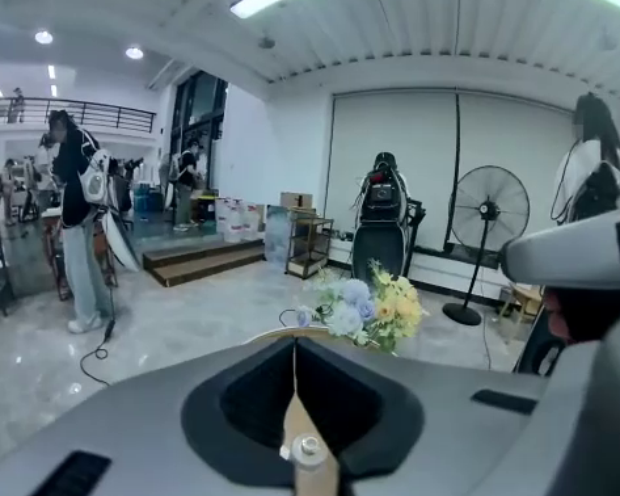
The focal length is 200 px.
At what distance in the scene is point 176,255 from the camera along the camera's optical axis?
1.91 m

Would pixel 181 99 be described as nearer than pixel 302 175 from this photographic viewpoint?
No

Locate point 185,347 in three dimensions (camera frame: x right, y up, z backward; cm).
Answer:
(-73.0, -60.5, -97.9)

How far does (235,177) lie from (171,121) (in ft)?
14.26

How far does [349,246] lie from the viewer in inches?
105.84

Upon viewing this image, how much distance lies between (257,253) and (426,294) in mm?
2192

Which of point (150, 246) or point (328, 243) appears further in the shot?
point (328, 243)

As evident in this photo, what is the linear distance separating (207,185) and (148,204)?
2.32 metres

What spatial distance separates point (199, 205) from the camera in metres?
3.54

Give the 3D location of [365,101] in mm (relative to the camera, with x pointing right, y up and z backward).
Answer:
(813, 2021, -2362)

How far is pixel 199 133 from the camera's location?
14.116ft

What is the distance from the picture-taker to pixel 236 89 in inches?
122.04

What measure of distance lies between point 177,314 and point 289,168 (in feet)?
8.20

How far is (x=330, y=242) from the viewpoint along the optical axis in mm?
2802

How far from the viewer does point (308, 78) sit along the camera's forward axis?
2.39 meters

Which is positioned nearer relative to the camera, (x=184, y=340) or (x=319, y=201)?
(x=184, y=340)

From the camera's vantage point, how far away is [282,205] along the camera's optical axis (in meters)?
2.99
